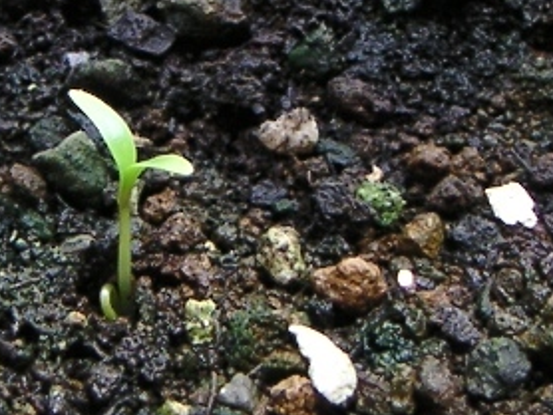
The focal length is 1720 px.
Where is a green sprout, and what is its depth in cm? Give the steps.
Location: (124, 191)
Edge pixels: (116, 112), (128, 314)
Size in pixels = sqrt((128 - 116)**2 + (314 - 112)**2) = 202 px
Physical size ~ 2.2 cm
Depth = focal length * physical size / size in pixels = 1720 * 2.2 / 202 = 18.7 cm
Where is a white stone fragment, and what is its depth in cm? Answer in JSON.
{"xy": [327, 364], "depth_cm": 19.0}
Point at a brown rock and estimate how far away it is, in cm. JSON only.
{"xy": [351, 284], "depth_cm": 19.7}
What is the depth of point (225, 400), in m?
0.190
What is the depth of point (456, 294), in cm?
19.8
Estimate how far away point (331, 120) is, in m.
0.213
